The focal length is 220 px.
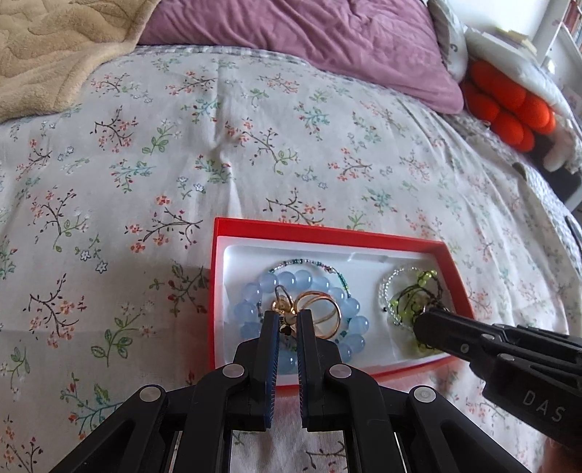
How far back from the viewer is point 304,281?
15.5 cm

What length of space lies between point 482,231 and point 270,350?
359 mm

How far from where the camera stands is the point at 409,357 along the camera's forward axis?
15.0cm

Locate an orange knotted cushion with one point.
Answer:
[511,106]

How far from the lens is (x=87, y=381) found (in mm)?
108

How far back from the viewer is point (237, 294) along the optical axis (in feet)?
0.457

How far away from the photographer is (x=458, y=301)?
0.172m

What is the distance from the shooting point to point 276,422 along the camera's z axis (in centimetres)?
13.6

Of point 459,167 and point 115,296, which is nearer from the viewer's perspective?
point 115,296

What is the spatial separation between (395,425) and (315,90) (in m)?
0.374

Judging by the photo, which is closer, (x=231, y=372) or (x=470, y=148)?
(x=231, y=372)

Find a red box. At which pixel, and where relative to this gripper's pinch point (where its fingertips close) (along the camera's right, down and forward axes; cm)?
[451, 266], offset (12.7, -1.8, 5.4)

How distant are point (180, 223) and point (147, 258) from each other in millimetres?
38

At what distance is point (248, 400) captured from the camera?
0.069 meters

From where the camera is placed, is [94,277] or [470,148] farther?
[470,148]

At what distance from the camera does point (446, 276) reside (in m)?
0.187

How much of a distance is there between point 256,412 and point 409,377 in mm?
158

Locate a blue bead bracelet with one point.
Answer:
(306,282)

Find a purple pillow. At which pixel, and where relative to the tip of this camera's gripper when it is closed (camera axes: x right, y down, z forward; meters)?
(309,44), offset (0.037, -0.440, 0.298)

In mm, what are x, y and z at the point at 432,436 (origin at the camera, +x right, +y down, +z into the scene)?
(35, 48, 47)

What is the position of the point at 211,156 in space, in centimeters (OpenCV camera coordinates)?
(-7.8, -8.6, 24.5)
